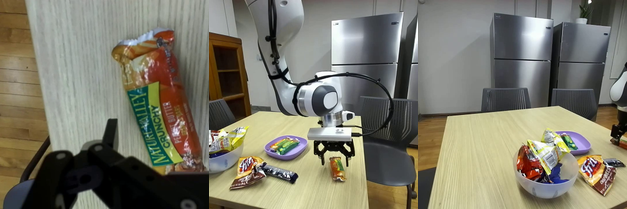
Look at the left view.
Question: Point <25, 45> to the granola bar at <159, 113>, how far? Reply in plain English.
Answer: Best guess: 41.2 inches.

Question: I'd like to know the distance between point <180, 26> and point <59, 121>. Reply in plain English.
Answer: Roughly 5.1 inches.

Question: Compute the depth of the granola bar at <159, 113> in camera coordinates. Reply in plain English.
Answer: 5.9 inches.

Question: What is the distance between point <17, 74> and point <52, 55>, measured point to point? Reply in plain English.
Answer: Approximately 40.8 inches.

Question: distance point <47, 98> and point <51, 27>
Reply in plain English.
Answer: About 2.4 inches apart.

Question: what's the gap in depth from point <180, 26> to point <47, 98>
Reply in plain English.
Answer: Just about 1.7 inches.

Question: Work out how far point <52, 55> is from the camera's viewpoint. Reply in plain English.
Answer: About 7.1 inches.

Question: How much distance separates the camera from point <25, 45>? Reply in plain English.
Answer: 42.2 inches from the camera.

